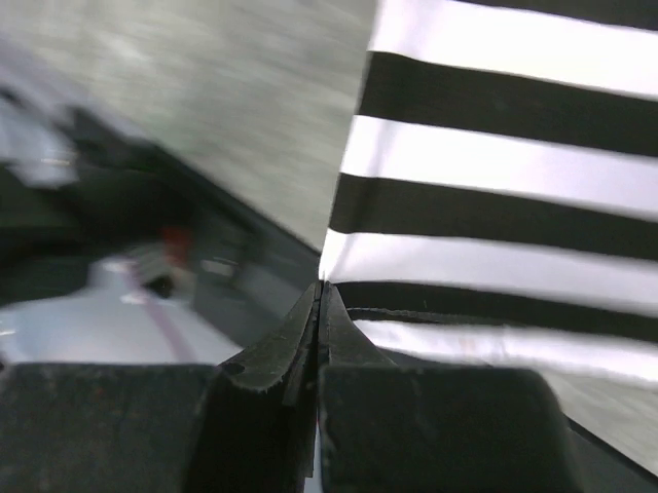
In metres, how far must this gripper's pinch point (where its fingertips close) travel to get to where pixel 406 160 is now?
0.095

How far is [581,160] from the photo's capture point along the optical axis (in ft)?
0.571

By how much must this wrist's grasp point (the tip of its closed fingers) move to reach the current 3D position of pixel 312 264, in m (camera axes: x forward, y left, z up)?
(0.122, 0.011, 0.005)

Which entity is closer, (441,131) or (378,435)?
(378,435)

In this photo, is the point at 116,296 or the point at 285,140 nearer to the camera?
the point at 285,140

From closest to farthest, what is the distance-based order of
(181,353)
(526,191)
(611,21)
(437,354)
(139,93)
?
(611,21) → (526,191) → (437,354) → (139,93) → (181,353)

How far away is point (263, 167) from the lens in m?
0.263

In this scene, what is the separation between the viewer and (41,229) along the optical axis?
0.205 metres

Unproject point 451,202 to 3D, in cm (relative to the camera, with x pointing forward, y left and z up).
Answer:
(20.6, -5.9, 2.1)

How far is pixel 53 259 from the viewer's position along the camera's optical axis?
0.217 m

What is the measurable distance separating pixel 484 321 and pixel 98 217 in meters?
0.243

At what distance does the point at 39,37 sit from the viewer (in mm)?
330

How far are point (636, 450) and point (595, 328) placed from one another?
7.5 cm

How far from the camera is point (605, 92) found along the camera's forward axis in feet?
0.529

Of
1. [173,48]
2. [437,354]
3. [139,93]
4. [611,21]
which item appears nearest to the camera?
[611,21]

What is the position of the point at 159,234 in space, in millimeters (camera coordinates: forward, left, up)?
(298, 131, 7)

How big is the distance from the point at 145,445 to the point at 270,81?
0.235 metres

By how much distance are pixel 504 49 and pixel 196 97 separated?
19.2 cm

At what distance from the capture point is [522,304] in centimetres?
20.9

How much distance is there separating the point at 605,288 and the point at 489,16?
0.438 ft

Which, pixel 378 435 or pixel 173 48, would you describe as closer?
pixel 378 435

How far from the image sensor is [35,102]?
366 millimetres

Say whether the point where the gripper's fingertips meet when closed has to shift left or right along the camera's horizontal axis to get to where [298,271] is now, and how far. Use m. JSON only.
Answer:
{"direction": "left", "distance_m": 0.021}

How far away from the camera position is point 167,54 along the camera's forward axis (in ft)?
0.880

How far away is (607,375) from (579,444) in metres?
0.050

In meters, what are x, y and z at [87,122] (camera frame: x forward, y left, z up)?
(0.337, 0.210, 0.103)

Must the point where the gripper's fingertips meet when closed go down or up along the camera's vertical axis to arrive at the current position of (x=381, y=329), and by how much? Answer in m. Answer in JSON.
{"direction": "down", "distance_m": 0.033}
